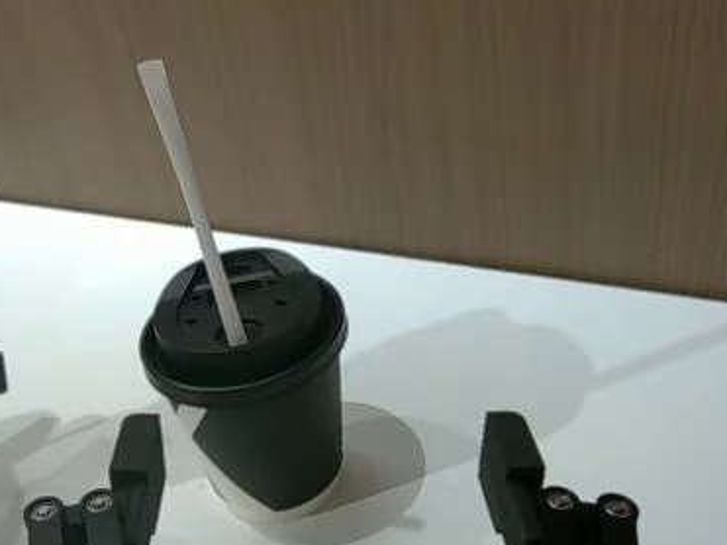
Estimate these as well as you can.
the cup at pixel x=245, y=383 depth value: 30.0 centimetres
pixel x=53, y=483 depth from viewpoint: 38.8 centimetres
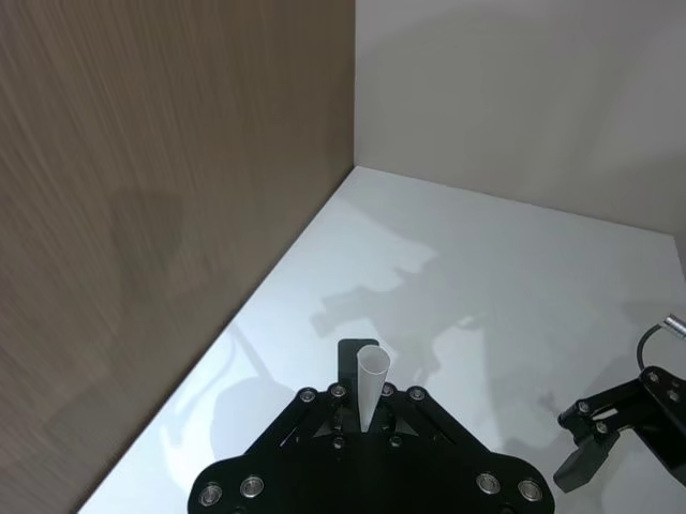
the straw at pixel x=372, y=377 depth value: 15.5 centimetres
pixel x=628, y=291 depth from viewpoint: 54.1 centimetres
